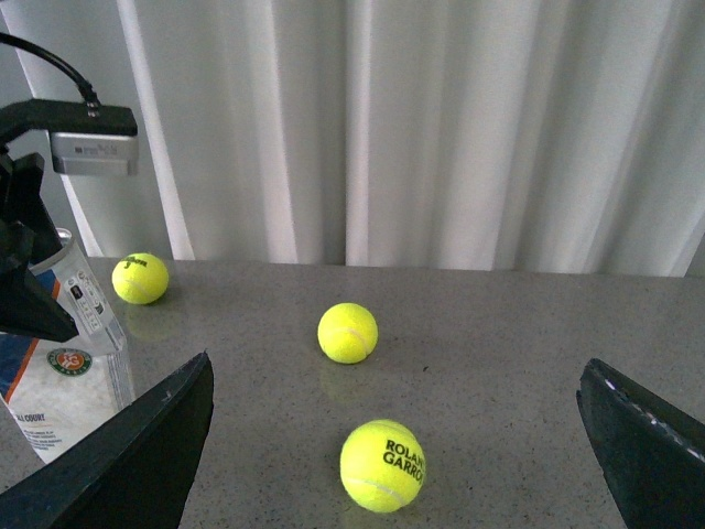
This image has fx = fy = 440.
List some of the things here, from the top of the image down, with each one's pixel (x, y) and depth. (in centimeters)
white curtain: [551, 136]; 62.8 cm
yellow tennis ball: [138, 278]; 56.0 cm
yellow tennis ball: [347, 333]; 46.9 cm
yellow tennis ball: [383, 465]; 32.3 cm

